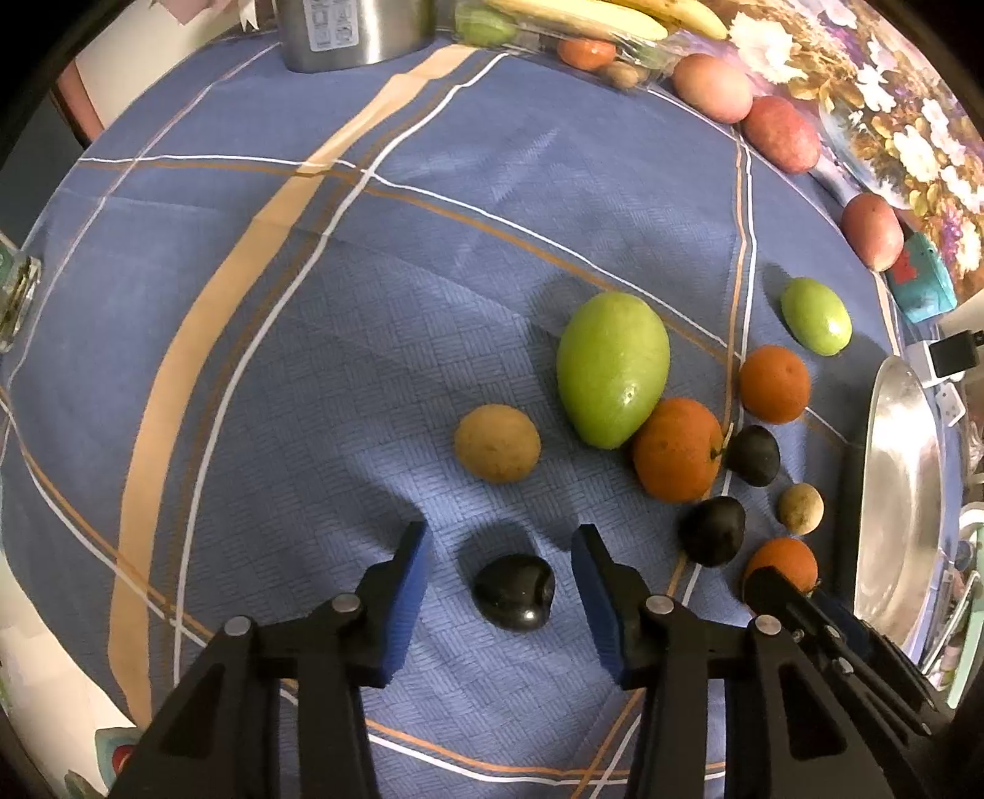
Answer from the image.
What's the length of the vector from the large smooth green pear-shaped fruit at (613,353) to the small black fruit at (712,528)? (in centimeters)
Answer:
7.5 centimeters.
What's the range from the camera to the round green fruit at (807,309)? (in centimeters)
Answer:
14.2 centimeters.
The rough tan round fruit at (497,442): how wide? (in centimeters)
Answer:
2.6 centimeters.
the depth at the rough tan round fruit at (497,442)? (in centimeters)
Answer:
10.8 centimeters.
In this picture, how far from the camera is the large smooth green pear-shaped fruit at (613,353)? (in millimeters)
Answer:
109 millimeters.
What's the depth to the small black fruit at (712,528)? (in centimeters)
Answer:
12.0 centimeters.
